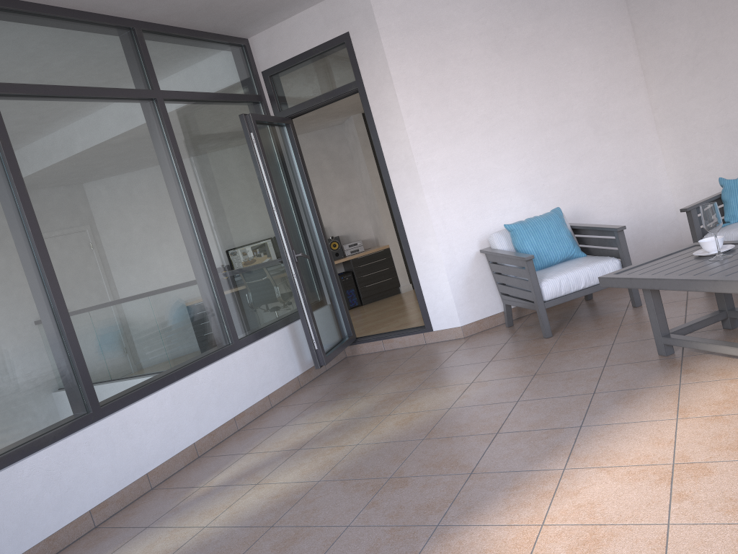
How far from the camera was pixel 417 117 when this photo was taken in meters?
5.04

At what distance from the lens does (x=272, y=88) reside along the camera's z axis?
5.49 m

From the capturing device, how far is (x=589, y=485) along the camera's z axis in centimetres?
236

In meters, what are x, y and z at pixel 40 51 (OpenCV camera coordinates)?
(-1.92, -1.32, 3.73)

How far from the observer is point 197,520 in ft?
10.1

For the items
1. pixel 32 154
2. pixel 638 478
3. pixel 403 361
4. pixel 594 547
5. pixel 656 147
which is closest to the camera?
pixel 594 547

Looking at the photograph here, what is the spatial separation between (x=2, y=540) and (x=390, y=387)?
7.78 feet

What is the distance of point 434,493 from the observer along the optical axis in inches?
104

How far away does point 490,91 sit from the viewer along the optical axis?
5.21m

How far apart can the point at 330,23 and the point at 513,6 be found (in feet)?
4.98

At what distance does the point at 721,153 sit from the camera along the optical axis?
5.11 meters

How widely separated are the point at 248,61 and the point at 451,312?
2740 millimetres

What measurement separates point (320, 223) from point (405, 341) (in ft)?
4.09

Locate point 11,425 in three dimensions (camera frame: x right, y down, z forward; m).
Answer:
(-1.77, 0.73, 3.16)

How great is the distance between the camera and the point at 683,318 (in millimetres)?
4027

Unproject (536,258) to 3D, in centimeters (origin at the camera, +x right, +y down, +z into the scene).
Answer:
(126, -14, 479)

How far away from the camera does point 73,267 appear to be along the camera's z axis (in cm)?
363

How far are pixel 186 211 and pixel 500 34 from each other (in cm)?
290

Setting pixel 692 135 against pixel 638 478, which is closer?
pixel 638 478

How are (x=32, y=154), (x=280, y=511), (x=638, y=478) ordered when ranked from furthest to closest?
(x=32, y=154) → (x=280, y=511) → (x=638, y=478)

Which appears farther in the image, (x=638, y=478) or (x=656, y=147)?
(x=656, y=147)

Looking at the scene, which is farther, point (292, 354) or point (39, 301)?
point (292, 354)

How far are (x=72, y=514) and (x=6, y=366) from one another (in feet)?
2.72
